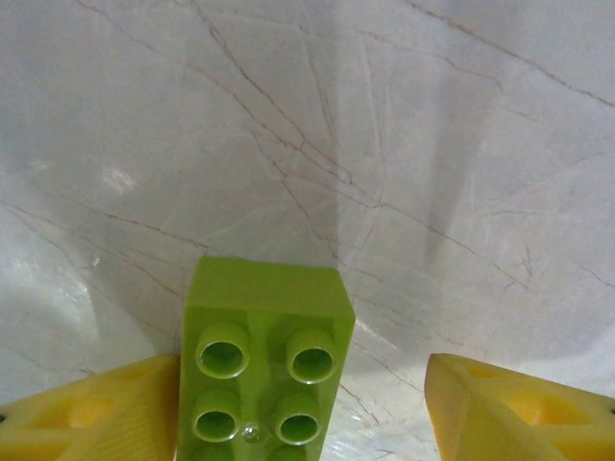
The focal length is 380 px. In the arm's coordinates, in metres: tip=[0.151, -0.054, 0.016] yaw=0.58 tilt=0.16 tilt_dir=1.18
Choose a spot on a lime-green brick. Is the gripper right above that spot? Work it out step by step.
Lime-green brick: pixel (264, 355)
Going straight down, the gripper lands at: (305, 374)
Offset right in the image ≈ -0.009 m
Offset up in the image ≈ 0.020 m
Image right, in the arm's axes = (cos(yaw), sin(yaw)) = (cos(0.58), sin(0.58)) = (0.836, 0.548)
Image up, in the arm's axes = (-sin(yaw), cos(yaw)) = (-0.548, 0.836)
Move = offset right · image right + offset up · image up = -0.009 · (0.836, 0.548) + 0.020 · (-0.548, 0.836) = (-0.018, 0.012) m
Target = tip + move = (0.151, -0.054) + (-0.018, 0.012) = (0.133, -0.042) m
Length of the move = √((-0.018)² + 0.012²) = 0.022 m
Lined up (within 0.02 m)? 0.022 ≥ 0.02, so no
